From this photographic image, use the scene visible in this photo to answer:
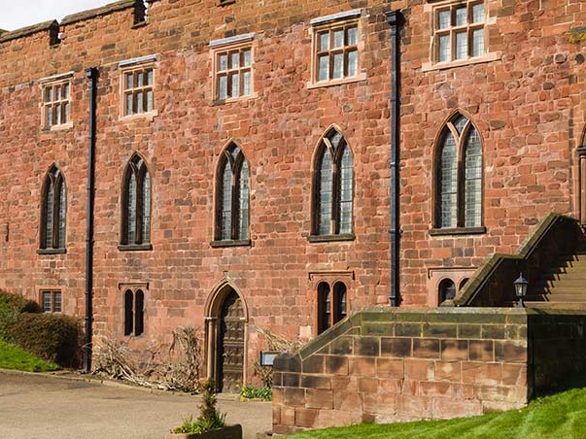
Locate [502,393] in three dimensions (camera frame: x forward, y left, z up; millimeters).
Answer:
(13878, -2892, -2407)

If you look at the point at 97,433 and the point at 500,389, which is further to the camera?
the point at 97,433

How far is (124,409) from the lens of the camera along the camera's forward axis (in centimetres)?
2295

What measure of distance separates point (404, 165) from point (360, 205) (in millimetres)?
1557

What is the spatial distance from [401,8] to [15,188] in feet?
54.9

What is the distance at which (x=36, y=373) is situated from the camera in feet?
97.8

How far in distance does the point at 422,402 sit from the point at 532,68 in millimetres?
9449

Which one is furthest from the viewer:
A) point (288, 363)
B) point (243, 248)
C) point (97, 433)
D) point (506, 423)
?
point (243, 248)

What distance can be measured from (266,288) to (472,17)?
8783 mm

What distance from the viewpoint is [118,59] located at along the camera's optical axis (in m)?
31.1

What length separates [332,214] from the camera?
25.2 metres

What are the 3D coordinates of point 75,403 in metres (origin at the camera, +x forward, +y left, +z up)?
(24.06, 4.97, -4.22)

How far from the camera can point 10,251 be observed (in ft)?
114

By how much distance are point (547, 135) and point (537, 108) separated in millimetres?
648

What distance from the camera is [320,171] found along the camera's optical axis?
25.7 meters

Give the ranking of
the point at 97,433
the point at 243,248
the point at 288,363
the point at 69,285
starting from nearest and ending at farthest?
1. the point at 288,363
2. the point at 97,433
3. the point at 243,248
4. the point at 69,285

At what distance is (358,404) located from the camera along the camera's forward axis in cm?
1542

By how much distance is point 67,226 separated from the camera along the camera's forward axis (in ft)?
107

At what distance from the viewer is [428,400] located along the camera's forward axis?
48.1ft

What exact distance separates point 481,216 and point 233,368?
8.59 metres

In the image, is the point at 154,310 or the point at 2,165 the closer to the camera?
the point at 154,310

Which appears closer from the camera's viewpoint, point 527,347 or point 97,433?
point 527,347

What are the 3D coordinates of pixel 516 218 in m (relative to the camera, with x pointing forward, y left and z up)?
(21.38, -4.78, 0.03)
